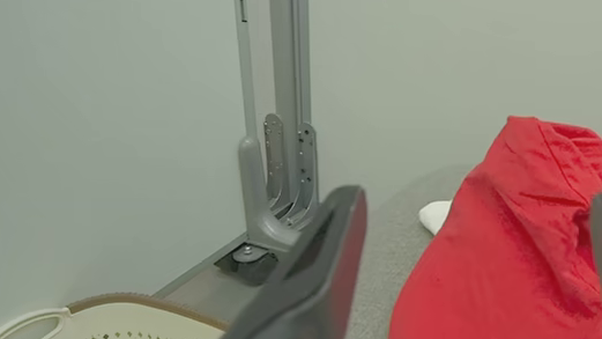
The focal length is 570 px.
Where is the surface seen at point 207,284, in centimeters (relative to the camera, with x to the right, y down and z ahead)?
(-13.4, 17.2, 91.0)

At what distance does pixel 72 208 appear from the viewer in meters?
0.702

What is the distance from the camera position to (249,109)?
35.38 inches

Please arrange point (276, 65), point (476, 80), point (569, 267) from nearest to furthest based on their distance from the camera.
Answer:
point (569, 267) → point (476, 80) → point (276, 65)

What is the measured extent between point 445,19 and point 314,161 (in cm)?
34.5

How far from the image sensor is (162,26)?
0.740 meters

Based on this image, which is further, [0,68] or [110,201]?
[110,201]

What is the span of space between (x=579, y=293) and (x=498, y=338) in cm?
4.9

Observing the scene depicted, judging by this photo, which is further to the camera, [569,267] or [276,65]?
[276,65]

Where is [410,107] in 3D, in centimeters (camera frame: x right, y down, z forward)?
(16.7, -9.8, 86.9)

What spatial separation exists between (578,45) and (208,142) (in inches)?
20.75

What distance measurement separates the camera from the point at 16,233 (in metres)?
0.660

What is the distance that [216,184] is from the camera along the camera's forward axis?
0.880 m

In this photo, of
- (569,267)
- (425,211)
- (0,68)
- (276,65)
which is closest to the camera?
(569,267)

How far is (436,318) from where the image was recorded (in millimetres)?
302

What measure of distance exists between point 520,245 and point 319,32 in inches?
26.20

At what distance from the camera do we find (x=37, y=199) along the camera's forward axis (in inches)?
26.30

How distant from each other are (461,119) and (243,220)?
0.379 m

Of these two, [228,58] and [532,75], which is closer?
[532,75]

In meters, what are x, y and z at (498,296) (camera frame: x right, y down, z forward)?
(0.107, 0.071, 0.297)

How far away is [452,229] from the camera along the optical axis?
35.2 cm

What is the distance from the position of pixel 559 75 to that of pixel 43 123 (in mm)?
615

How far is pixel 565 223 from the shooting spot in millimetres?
283
